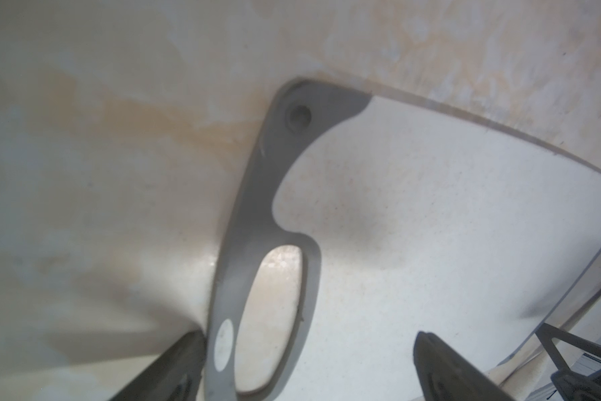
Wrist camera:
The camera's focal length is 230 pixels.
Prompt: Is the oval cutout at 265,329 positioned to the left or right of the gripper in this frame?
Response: left

